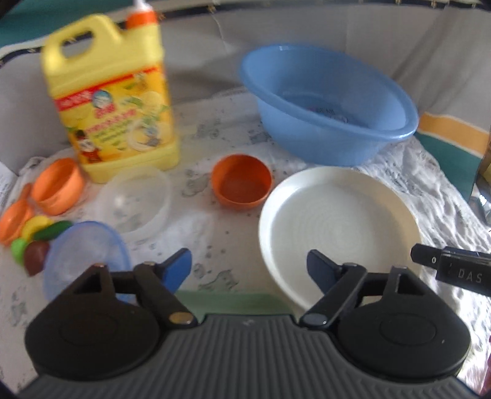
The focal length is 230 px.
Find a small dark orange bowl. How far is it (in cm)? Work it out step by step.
Position in the image: (241, 179)
Edge pixels: (212, 171), (269, 192)
Apparent size = √((269 - 212)² + (192 - 171)²) = 61 px
Physical size ≈ 6.6 cm
Depth = focal length × physical size / apparent size = 230 × 6.6 / 61 = 24.9 cm
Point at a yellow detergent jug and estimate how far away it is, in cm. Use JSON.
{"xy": [110, 93], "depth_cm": 19.7}
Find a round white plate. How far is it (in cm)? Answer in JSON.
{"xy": [340, 212], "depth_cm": 25.2}
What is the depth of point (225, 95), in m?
0.370
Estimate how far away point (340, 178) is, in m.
0.276
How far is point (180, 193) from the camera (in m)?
0.269
